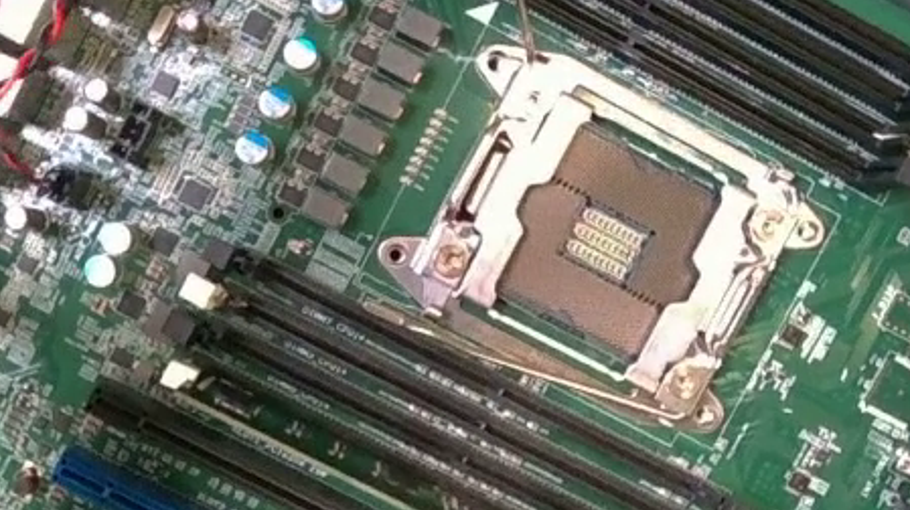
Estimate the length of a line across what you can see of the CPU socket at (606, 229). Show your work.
Real size ≈ 7.9 cm
Edge pixels: (531, 372), (671, 107)
Apparent size = √((671 - 531)² + (372 - 107)²) = 300 px
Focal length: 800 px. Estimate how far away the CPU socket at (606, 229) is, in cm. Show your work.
Depth = focal length · real size / apparent size = 800 · 7.9 / 300 = 21.1 cm
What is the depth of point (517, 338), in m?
0.212
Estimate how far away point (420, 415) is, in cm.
21.4
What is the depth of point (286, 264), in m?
0.211
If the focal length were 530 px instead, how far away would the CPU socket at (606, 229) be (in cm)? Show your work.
Depth = focal length · real size / apparent size = 530 · 7.9 / 300 = 14.0 cm
